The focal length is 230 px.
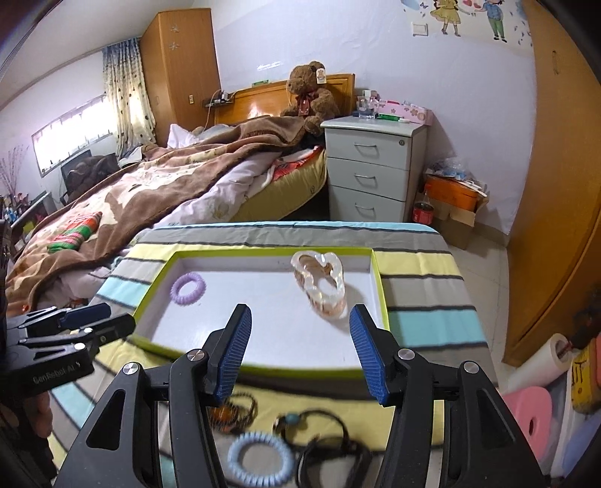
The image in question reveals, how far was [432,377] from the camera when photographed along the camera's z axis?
0.197ft

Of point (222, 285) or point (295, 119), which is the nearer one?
point (222, 285)

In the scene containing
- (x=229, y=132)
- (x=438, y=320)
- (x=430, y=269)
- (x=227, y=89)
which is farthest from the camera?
(x=227, y=89)

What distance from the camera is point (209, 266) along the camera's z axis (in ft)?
1.029

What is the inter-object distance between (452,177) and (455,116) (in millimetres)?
346

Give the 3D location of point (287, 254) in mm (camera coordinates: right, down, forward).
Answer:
(-14, 3, 290)

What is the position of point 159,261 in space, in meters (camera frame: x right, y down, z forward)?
(-0.241, 0.015, 0.348)

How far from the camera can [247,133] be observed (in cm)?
107.3

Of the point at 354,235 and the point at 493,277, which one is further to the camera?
the point at 493,277

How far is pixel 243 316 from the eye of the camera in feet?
0.338

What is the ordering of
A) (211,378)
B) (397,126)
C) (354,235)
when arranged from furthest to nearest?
(397,126)
(354,235)
(211,378)

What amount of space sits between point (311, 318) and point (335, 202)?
93.4 cm

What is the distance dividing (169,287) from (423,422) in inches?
12.72

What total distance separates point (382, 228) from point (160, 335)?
35.5 cm

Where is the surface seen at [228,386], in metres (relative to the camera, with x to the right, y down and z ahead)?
(-0.026, 0.050, 0.072)

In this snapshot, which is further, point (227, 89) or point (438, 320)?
point (227, 89)

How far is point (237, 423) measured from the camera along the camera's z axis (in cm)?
15.2

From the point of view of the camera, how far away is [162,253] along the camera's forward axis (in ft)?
1.199

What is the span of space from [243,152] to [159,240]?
554 millimetres

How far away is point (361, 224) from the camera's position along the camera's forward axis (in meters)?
0.370

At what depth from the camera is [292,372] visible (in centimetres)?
17.4

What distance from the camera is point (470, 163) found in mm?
918

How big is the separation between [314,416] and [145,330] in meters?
0.218
